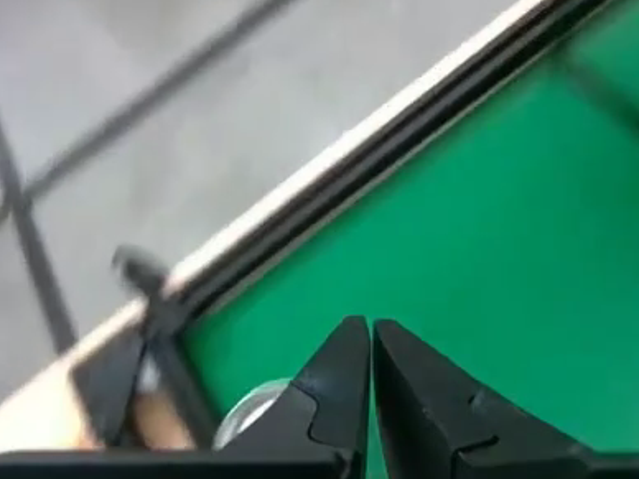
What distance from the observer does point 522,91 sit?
35.2 cm

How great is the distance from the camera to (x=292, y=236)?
363mm

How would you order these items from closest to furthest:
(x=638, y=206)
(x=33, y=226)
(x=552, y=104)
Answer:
1. (x=638, y=206)
2. (x=552, y=104)
3. (x=33, y=226)

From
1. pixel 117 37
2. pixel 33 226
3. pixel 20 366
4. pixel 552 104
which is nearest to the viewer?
pixel 552 104

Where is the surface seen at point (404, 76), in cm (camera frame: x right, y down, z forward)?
(21.4, -41.2, 135.5)

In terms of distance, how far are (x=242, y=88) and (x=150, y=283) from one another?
1230 millimetres

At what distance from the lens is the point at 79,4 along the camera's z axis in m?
1.819

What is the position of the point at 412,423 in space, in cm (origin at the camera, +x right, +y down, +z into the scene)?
(1.3, 2.6, 7.4)

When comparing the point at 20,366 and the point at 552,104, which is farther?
the point at 20,366

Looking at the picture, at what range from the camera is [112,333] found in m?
0.360

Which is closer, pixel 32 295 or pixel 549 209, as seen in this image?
pixel 549 209

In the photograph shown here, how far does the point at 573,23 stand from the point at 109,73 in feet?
5.250

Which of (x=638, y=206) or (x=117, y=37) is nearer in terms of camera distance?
(x=638, y=206)

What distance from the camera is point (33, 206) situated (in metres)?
1.586

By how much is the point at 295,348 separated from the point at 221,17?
1489 millimetres

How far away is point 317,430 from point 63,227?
5.378 feet

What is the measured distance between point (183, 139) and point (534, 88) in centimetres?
127.4

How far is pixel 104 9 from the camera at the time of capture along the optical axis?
69.88 inches

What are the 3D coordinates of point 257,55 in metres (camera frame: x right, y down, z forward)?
(-0.176, -0.522, 1.517)

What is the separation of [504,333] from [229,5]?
1.553 meters

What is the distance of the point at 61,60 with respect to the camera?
5.771 feet

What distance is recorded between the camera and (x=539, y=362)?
0.296 metres

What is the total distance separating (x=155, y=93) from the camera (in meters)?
1.586
